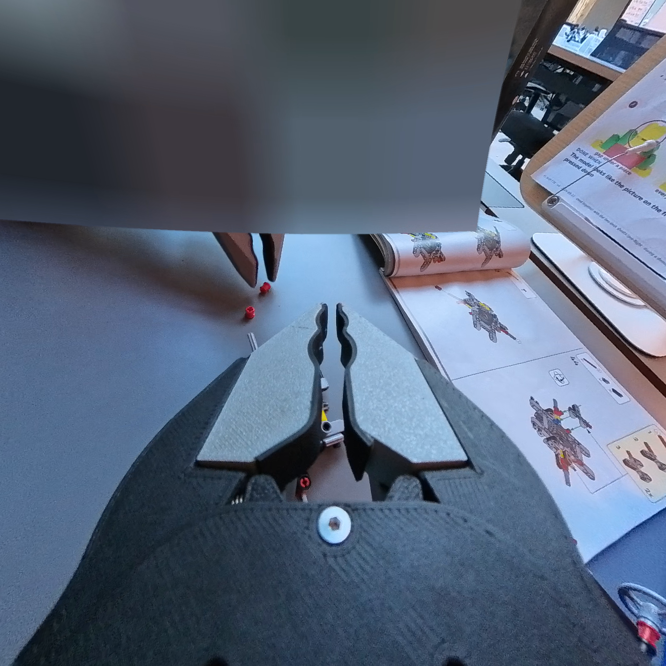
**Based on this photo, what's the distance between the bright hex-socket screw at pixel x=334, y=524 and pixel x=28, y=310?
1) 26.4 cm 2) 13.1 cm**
1

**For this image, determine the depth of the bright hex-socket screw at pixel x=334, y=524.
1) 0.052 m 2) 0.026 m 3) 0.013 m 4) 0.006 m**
1

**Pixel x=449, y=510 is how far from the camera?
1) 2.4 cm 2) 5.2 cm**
2

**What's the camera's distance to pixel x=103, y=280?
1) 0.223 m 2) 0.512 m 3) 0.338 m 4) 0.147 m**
1

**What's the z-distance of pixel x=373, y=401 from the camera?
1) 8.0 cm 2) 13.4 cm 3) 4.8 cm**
1

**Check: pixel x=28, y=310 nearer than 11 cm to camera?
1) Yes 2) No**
2

